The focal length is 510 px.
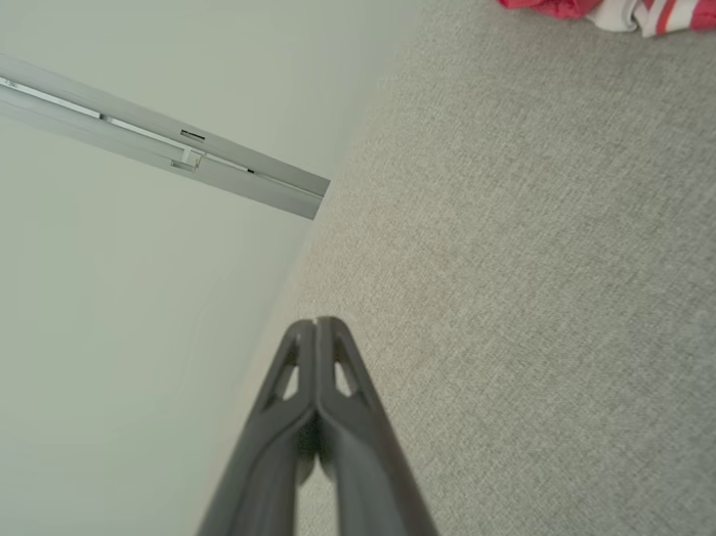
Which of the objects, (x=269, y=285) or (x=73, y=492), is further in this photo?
(x=73, y=492)

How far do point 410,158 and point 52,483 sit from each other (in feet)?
3.547

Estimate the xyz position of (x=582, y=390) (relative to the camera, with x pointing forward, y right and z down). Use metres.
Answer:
(0.179, 0.076, 0.042)

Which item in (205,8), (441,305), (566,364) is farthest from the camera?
(205,8)

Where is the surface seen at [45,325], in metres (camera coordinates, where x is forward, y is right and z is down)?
(0.809, -0.535, 0.099)

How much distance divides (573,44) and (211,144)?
0.608 m

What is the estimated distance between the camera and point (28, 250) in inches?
29.19

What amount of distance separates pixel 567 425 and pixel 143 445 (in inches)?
39.65

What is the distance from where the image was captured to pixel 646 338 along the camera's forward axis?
6.58 inches

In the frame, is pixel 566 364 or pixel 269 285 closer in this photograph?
pixel 566 364

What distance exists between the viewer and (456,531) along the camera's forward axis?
0.206 m

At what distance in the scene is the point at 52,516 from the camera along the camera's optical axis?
103.1cm

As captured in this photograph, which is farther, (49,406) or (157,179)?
(49,406)

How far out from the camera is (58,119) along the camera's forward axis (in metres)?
0.667

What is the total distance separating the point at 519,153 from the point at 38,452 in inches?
42.80

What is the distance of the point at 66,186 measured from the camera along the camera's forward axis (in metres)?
0.713

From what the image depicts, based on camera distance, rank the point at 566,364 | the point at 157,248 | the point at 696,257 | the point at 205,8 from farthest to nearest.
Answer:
1. the point at 157,248
2. the point at 205,8
3. the point at 566,364
4. the point at 696,257

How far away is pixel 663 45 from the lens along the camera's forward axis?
191 mm

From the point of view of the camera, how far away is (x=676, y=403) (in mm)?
155

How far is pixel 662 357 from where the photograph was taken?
162mm

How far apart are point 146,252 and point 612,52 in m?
0.732

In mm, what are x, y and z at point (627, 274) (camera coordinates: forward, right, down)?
(178, 89, 3)

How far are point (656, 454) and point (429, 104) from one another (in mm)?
239
